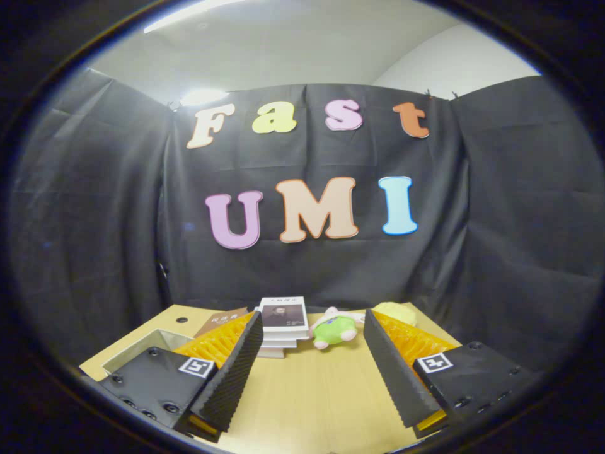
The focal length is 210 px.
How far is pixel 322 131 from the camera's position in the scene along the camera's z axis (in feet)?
3.019

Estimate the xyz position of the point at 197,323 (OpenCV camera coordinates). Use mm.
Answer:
(-435, 438, 676)

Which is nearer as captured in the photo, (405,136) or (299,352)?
(299,352)

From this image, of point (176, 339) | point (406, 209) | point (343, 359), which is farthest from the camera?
point (406, 209)

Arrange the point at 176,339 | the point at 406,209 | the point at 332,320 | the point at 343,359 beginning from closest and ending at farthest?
the point at 176,339 < the point at 343,359 < the point at 332,320 < the point at 406,209

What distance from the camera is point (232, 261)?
3.133ft

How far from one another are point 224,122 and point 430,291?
151.2cm

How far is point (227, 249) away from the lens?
0.958m

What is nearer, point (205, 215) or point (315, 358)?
point (315, 358)

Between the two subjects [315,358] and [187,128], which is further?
[187,128]

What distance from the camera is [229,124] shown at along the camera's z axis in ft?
3.170

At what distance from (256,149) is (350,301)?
966mm

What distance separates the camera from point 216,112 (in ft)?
3.232

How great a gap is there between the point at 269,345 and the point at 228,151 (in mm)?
1002

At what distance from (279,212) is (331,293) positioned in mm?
494

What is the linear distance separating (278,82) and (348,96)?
0.560m

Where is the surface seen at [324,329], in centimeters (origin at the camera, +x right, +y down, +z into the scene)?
(6.3, 35.2, 54.8)

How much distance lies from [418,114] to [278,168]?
0.880 metres

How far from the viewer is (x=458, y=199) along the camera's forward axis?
33.39 inches

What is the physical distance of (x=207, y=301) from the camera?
948 millimetres

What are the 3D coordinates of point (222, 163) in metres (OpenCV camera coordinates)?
(-0.413, -0.375, 0.967)

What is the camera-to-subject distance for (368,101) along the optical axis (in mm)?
897

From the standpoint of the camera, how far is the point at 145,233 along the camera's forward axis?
87.4cm
